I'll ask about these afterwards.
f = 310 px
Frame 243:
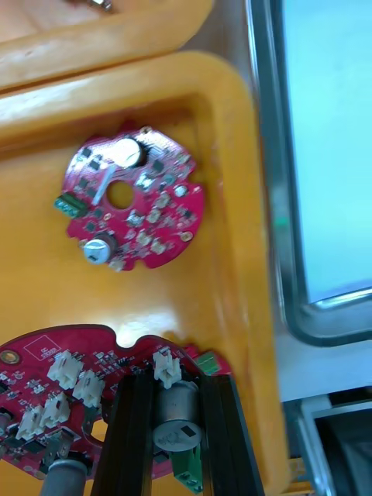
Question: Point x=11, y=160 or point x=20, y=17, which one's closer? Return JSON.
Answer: {"answer": "point x=20, y=17"}

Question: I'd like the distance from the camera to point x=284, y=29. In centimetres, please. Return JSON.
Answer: {"answer_cm": 16.7}

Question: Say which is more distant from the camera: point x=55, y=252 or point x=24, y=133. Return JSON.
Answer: {"answer": "point x=55, y=252"}

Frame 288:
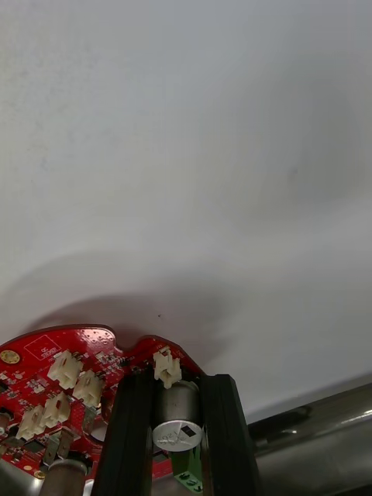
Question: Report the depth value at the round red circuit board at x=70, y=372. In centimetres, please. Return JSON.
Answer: {"answer_cm": 10.1}

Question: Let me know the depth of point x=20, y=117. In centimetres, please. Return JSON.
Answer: {"answer_cm": 8.3}

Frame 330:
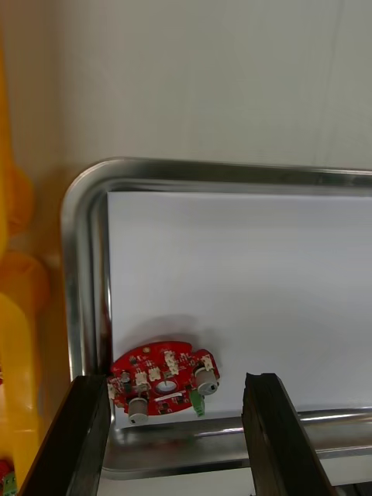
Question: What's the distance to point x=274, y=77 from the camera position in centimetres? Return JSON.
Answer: {"answer_cm": 20.0}

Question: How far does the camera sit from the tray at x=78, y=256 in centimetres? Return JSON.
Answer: {"answer_cm": 19.1}

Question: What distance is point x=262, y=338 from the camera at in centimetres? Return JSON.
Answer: {"answer_cm": 26.0}

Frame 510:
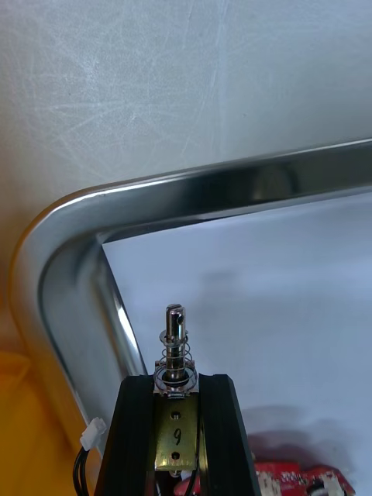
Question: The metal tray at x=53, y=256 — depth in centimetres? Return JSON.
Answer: {"answer_cm": 9.3}

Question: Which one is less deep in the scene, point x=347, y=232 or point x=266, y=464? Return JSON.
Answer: {"answer": "point x=347, y=232"}

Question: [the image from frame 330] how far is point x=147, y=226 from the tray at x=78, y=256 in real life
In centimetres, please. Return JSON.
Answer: {"answer_cm": 5.2}

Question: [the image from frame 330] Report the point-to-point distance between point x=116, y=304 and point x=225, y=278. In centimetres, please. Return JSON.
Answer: {"answer_cm": 8.6}

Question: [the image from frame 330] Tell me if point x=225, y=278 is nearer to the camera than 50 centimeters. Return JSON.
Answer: {"answer": true}

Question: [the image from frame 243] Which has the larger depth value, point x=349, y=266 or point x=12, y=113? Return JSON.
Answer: {"answer": "point x=349, y=266"}

